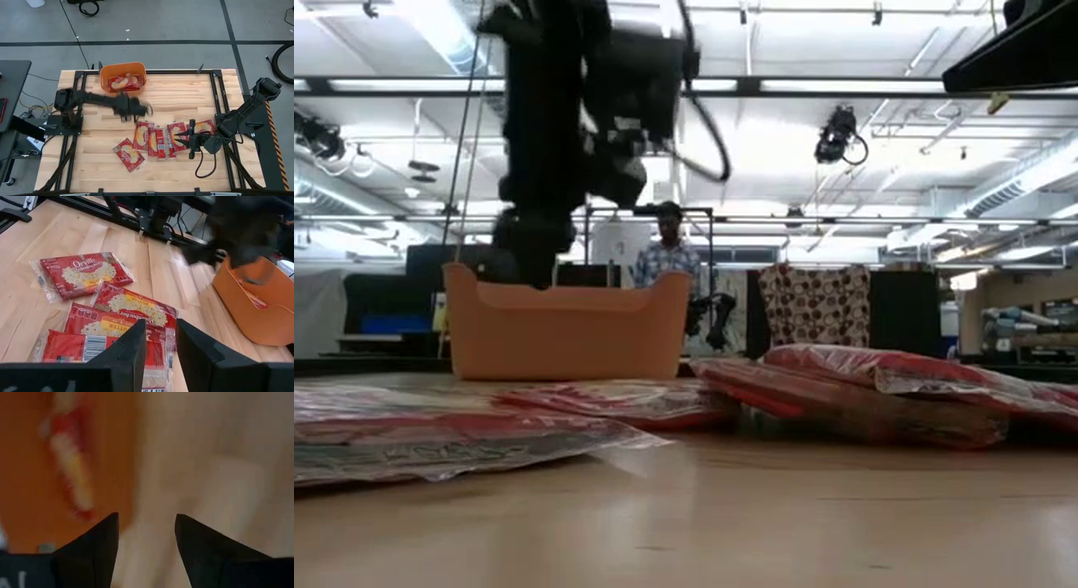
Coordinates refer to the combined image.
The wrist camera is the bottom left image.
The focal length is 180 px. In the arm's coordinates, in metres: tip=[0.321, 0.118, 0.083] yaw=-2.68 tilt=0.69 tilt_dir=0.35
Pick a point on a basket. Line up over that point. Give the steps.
Basket: at (19, 473)
Spot straight below the gripper: (205, 488)
Error right in the image ≈ -0.228 m
Error up in the image ≈ 0.005 m
Image right, in the arm's axes = (cos(yaw), sin(yaw)) = (cos(-2.68), sin(-2.68)) = (-0.895, -0.445)
Image up, in the arm's axes = (-sin(yaw), cos(yaw)) = (0.445, -0.895)
Move = error right · image right + error up · image up = -0.228 · (-0.895, -0.445) + 0.005 · (0.445, -0.895) = (0.206, 0.097) m
Target = tip + move = (0.321, 0.118) + (0.206, 0.097) = (0.527, 0.215) m
Distance to move = √(0.206² + 0.097²) = 0.228 m
Lined up before moving (within 0.02 m)? 0.228 ≥ 0.02, so no
